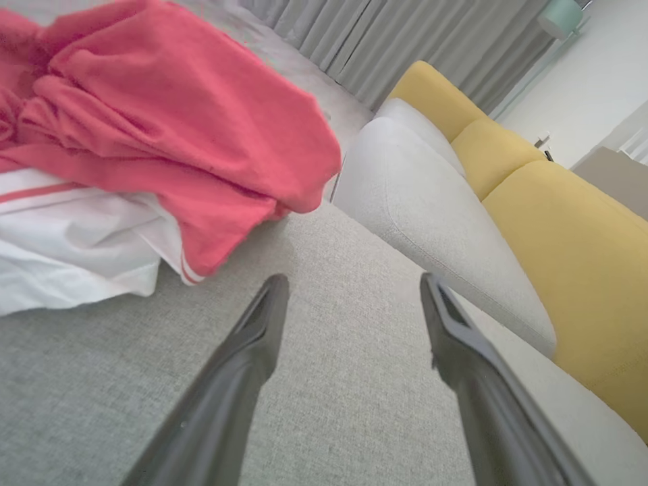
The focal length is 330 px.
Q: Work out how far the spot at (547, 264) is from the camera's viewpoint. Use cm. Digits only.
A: 95.5
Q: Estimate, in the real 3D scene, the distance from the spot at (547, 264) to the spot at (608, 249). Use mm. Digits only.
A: 173
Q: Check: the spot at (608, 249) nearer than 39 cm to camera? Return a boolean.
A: false
